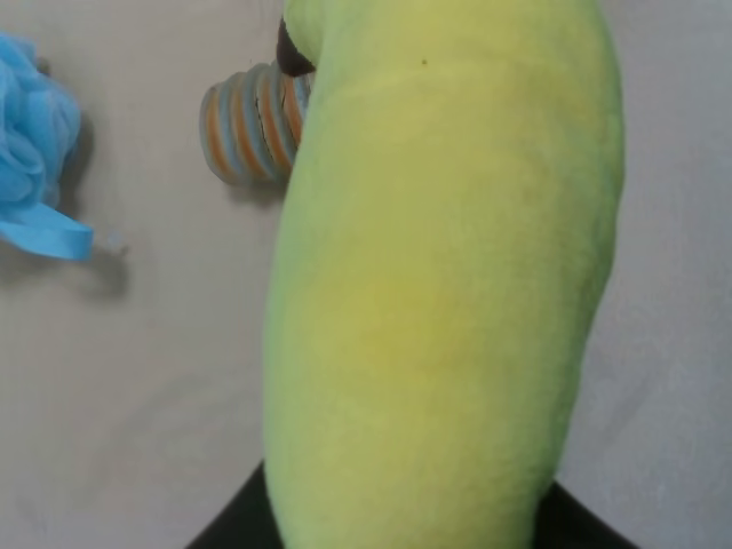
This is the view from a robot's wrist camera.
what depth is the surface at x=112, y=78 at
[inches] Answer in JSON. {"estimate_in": 17.1}
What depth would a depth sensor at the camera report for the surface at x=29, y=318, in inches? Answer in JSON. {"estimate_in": 19.2}
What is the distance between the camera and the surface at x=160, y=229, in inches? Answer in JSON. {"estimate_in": 17.0}
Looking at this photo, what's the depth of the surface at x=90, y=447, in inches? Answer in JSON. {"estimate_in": 18.8}
